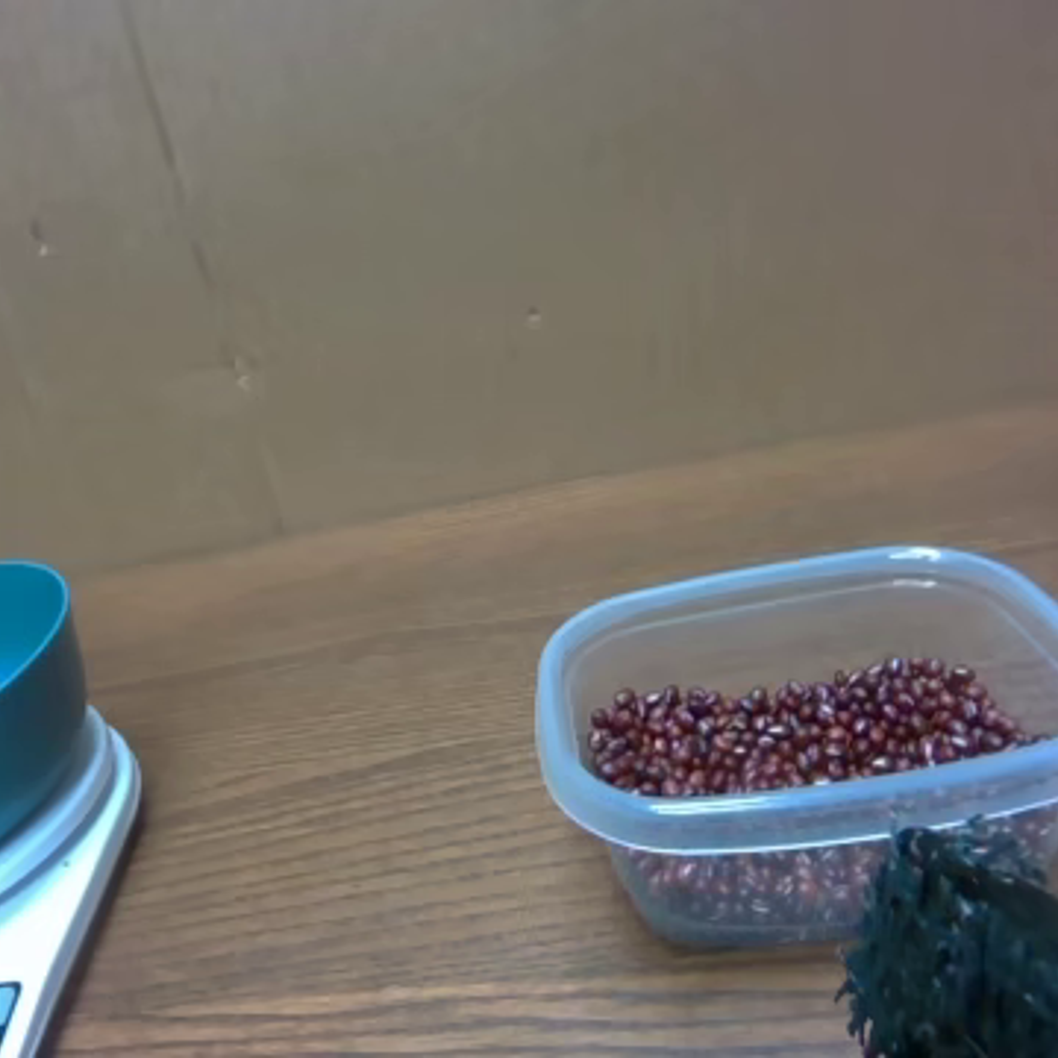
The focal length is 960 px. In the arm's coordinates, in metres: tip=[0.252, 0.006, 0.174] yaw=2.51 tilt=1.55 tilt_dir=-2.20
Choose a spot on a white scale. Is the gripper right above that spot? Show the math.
White scale: pixel (27, 891)
Where the gripper would land: below the image
Offset right in the image ~ -0.187 m
Offset up in the image ~ 0.186 m
Image right, in the arm's axes = (cos(yaw), sin(yaw)) = (cos(2.51), sin(2.51)) = (-0.807, 0.590)
Image up, in the arm's axes = (-sin(yaw), cos(yaw)) = (-0.590, -0.807)
Move = offset right * image right + offset up * image up = -0.187 * (-0.807, 0.590) + 0.186 * (-0.590, -0.807) = (0.041, -0.260) m
Goal = tip + move = (0.252, 0.006) + (0.041, -0.260) = (0.293, -0.254) m
Distance to move = sqrt(0.041**2 + (-0.260)**2) = 0.263 m
Lined up (within 0.02 m)? 0.263 >= 0.02, so no
